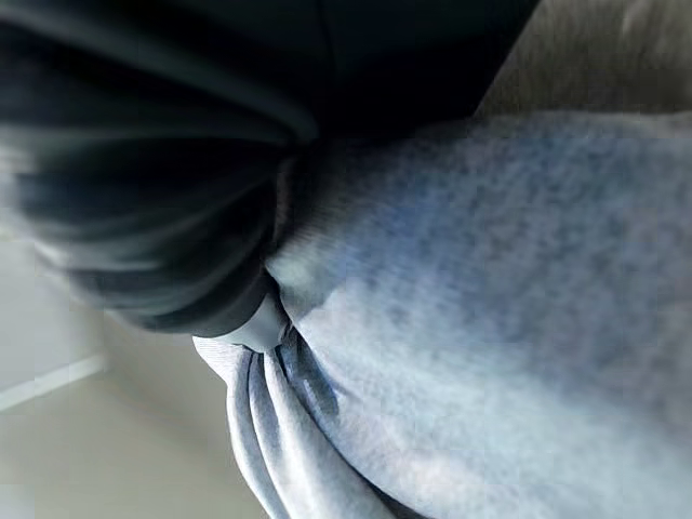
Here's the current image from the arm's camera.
Prompt: i need the depth for point [426, 129]
A. 7 centimetres
B. 4 centimetres
Response: A

Prompt: Point [506, 374] is how far from point [604, 48]?
A. 6 centimetres
B. 3 centimetres
Response: A

Prompt: Are the camera and point [506, 374] separated by more than 9 centimetres?
A. Yes
B. No
Response: B

Prompt: Quick one: depth of point [391, 306]?
A. 5 centimetres
B. 8 centimetres
Response: B

